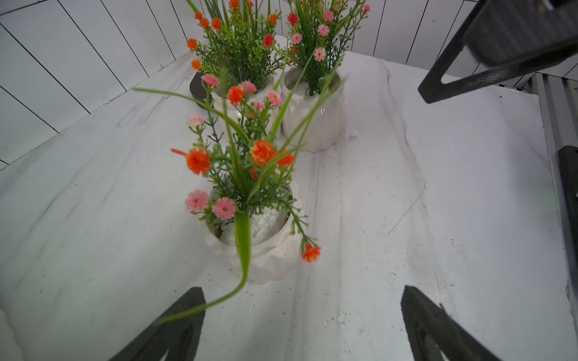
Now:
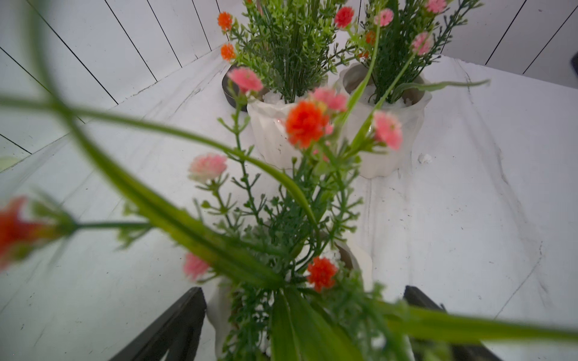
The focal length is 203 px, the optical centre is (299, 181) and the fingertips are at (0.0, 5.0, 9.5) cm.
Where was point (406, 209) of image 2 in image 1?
[340, 170]
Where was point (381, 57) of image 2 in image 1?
[305, 63]
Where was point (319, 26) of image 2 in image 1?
[256, 44]
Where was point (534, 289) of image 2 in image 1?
[418, 208]
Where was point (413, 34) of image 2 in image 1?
[316, 47]
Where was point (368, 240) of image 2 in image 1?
[313, 193]
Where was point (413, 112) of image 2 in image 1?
[334, 98]
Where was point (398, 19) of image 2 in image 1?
[306, 38]
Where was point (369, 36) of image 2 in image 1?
[292, 49]
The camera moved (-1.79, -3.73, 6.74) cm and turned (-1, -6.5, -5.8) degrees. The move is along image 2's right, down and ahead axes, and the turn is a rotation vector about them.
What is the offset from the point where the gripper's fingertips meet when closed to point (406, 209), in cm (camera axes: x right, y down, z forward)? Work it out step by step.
Match in image 1: (340, 170)
Lens distortion: small
With the camera's turn undone = (340, 170) rotated by (1, 6.5, 5.8) degrees = (366, 172)
Shift in x = 366 - 406 = -40 px
Pixels from centre = 366 - 299 = 67 px
Depth = (focal length * move right - pixels from centre * move ahead) / shift = (203 * (-1.79) - 67 * 6.74) / (-40) = (-363.37 - 451.58) / (-40) = -814.95 / (-40) = 20.4 cm
Right of the camera = (x - centre x) * depth / focal length = (406 - 299) * 20.4 / 203 = 10.8 cm
Down from the camera = (y - centre y) * depth / focal length = (209 - 181) * 20.4 / 203 = 2.8 cm
From the fingertips = (right, down, depth) - fingertips = (10.8, 2.8, 20.4) - (0.0, 5.0, 9.5) = (10.8, -2.2, 10.9) cm
Would the fingertips close on that exact spot? no
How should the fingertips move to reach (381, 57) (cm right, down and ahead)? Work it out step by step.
Match in image 1: (305, 63)
Lens distortion: small
With the camera's turn undone = (305, 63) rotated by (1, 6.5, 5.8) degrees = (341, 59)
Shift in x = 341 - 381 = -40 px
Pixels from centre = 341 - 299 = 42 px
Depth = (focal length * move right - pixels from centre * move ahead) / shift = (203 * (-1.79) - 42 * 6.74) / (-40) = (-363.37 - 283.08) / (-40) = -646.45 / (-40) = 16.2 cm
Right of the camera: about 6.5 cm
Down from the camera: about -9.3 cm
From the fingertips = (right, down, depth) - fingertips = (6.5, -9.3, 16.2) - (0.0, 5.0, 9.5) = (6.5, -14.3, 6.7) cm
Would the fingertips close on that exact spot? no
